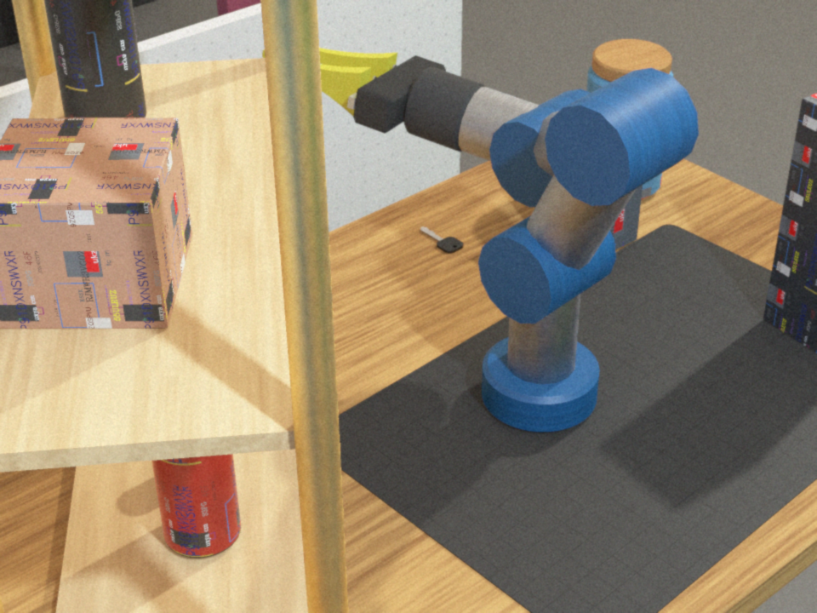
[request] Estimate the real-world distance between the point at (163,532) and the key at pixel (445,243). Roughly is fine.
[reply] 44 centimetres.
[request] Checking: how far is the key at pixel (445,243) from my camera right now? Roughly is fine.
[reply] 124 centimetres.
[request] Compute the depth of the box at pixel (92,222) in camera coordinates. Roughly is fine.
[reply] 66 centimetres.
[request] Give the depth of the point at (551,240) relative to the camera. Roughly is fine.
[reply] 93 centimetres.
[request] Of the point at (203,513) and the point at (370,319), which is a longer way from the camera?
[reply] The point at (370,319).
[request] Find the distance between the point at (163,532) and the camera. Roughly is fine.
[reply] 91 centimetres.
